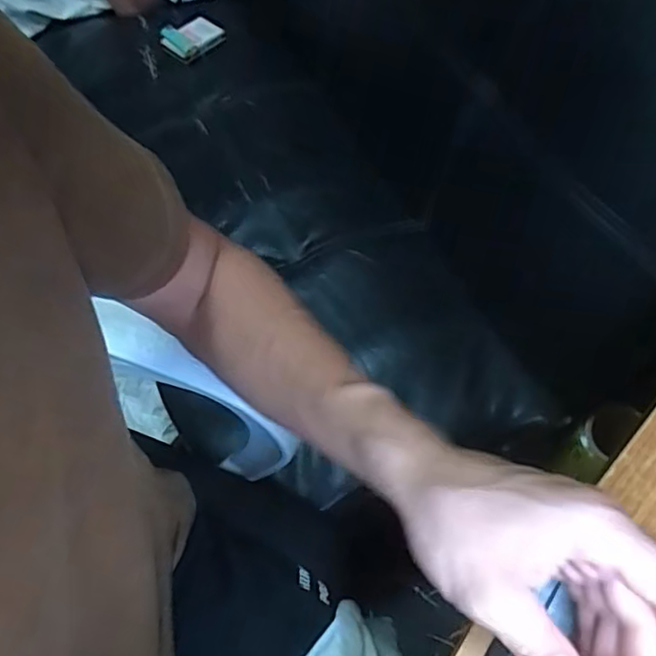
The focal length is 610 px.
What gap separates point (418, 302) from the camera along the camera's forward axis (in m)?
0.87

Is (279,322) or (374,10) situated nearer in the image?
(279,322)

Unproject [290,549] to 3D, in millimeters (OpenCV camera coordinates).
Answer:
(-40, 241, 627)

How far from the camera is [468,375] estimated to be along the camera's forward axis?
838 millimetres

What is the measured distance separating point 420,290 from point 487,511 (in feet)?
2.06

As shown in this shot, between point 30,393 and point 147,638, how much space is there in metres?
0.24

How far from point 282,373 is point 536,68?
26.66 inches

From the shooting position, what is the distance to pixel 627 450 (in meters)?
0.37

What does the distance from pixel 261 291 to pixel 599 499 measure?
0.24m

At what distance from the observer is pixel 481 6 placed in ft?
3.06

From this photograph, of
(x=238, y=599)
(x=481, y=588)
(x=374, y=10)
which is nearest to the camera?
(x=481, y=588)

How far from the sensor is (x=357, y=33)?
3.454 ft

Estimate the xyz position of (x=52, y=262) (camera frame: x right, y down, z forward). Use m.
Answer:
(-0.120, -0.027, 0.274)

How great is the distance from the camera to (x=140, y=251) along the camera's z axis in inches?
13.53

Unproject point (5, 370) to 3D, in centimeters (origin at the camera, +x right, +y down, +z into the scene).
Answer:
(-13.1, 1.9, 24.9)

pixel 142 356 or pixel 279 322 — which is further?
pixel 142 356

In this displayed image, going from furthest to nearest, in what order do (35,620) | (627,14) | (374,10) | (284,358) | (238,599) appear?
(374,10), (627,14), (238,599), (284,358), (35,620)

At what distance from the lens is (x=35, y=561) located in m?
0.28

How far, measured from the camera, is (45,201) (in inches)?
10.71

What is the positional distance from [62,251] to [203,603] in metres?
0.35

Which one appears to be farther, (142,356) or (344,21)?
(344,21)

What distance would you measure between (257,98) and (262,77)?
5.0 cm

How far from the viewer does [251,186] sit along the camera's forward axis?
0.98 metres
